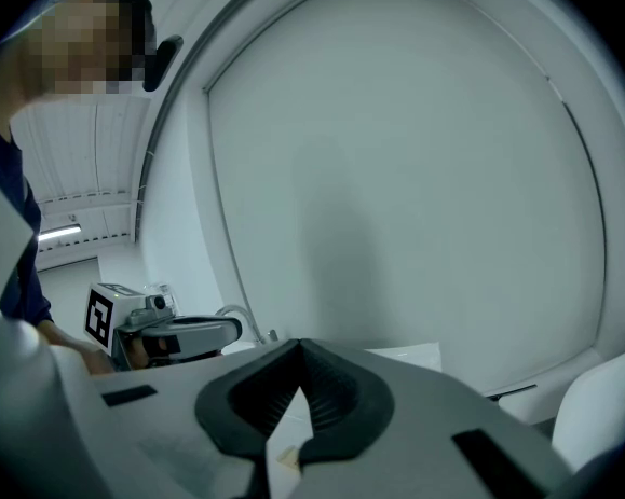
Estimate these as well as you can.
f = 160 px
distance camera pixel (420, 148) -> about 14.4 inches
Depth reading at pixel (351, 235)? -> about 19.6 inches
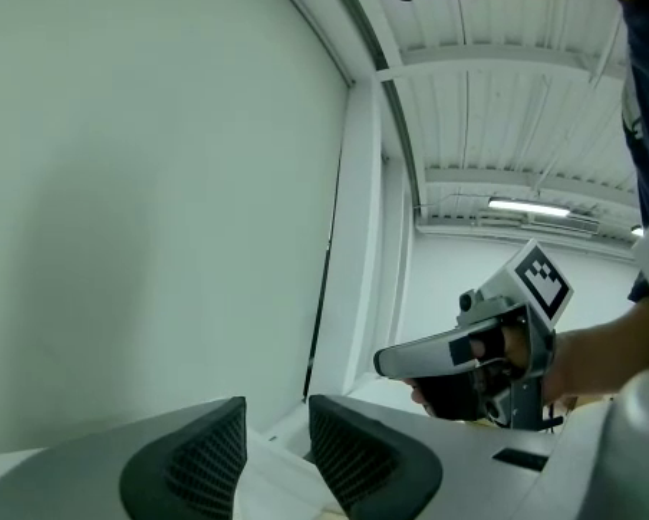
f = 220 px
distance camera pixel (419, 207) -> about 141.5 inches
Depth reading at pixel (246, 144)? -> about 22.8 inches
